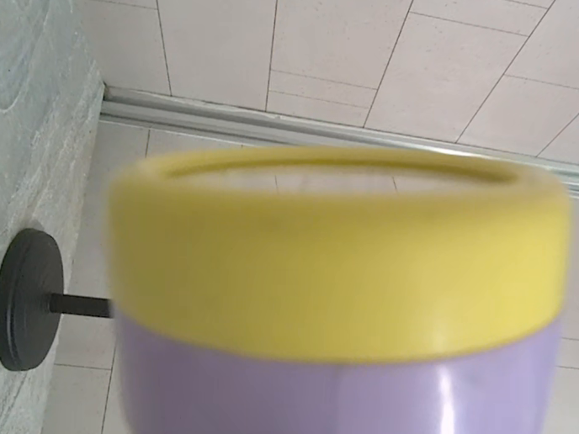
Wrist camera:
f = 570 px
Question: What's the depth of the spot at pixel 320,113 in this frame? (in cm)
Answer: Approximately 73.8 cm.

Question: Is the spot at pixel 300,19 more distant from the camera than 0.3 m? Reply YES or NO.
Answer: YES

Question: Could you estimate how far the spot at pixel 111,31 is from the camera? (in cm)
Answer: Maybe 65.1 cm.

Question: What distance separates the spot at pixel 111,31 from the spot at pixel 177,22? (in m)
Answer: My estimate is 0.078 m.

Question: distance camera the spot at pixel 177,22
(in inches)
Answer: 24.7 in from the camera.

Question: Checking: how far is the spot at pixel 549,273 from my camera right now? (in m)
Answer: 0.068 m.

